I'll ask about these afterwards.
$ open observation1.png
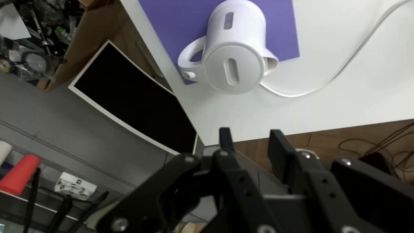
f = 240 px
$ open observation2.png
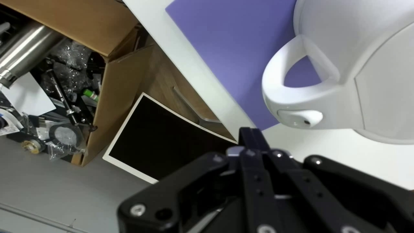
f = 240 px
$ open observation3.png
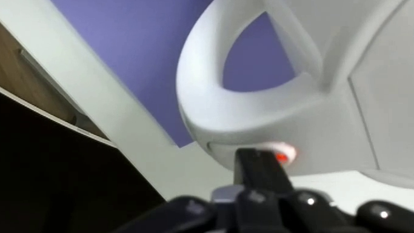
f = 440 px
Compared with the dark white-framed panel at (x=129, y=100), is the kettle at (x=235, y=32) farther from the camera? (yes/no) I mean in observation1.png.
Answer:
no
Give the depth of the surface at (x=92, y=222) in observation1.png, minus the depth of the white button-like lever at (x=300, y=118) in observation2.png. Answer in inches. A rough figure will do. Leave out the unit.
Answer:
40
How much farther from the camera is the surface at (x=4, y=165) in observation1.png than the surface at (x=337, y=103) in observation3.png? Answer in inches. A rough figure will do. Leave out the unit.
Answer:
37
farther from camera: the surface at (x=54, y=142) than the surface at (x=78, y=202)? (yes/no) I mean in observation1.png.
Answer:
no
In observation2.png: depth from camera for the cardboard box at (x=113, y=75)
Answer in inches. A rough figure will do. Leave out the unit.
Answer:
29
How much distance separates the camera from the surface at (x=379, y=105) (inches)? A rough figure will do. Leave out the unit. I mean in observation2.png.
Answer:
7
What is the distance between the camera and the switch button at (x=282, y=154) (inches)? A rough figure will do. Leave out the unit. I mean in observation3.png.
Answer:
7
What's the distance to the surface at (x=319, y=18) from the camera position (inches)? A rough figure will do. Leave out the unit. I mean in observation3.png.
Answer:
6
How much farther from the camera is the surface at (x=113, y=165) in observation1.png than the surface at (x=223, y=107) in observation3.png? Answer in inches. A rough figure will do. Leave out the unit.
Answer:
40
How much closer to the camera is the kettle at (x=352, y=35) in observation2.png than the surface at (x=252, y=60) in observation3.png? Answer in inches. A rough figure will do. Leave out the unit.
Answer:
7
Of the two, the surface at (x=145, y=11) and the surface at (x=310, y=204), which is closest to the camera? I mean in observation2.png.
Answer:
surface at (x=310, y=204)
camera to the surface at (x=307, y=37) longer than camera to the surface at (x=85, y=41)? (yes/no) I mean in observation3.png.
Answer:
no
